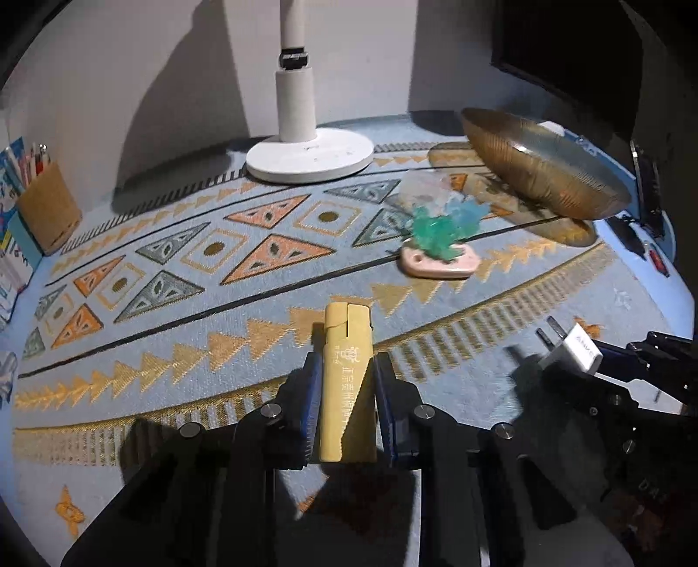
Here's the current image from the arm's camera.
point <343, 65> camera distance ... 29.4 centimetres
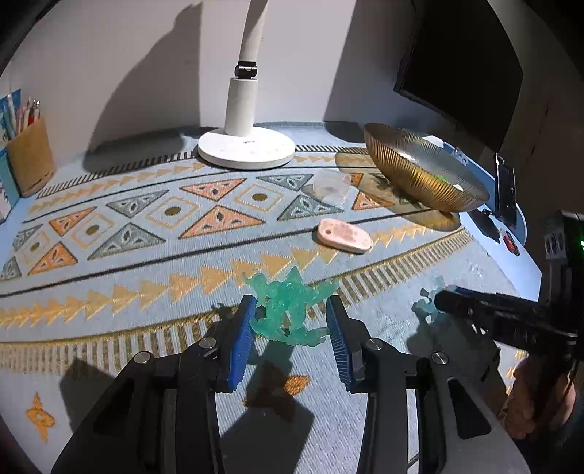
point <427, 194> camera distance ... 26.7 centimetres
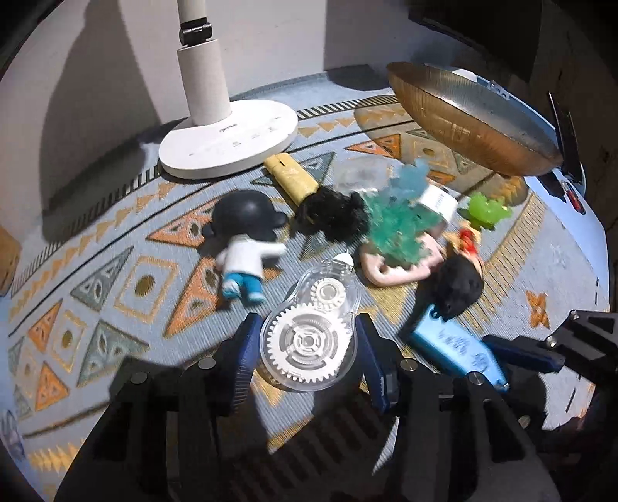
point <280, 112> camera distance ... 23.0 centimetres
